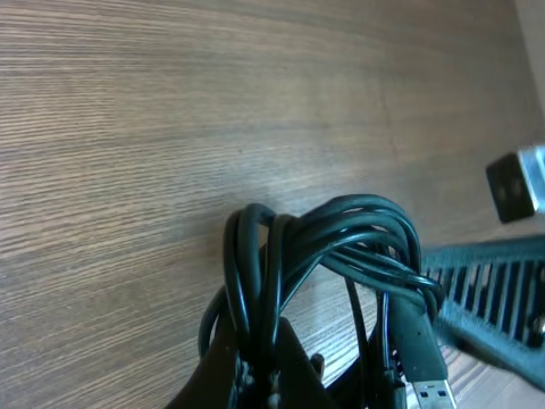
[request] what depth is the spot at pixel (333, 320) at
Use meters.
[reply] 0.316 meters.
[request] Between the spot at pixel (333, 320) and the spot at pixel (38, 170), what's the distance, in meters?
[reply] 0.247 meters.
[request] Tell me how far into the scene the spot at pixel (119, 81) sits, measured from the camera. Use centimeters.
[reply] 23.9 centimeters.
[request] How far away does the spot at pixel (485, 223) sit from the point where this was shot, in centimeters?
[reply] 49.7 centimeters.
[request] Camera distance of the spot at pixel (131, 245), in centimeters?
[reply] 22.8 centimeters.
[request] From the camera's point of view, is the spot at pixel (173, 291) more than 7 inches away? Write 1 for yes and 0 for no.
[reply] 1
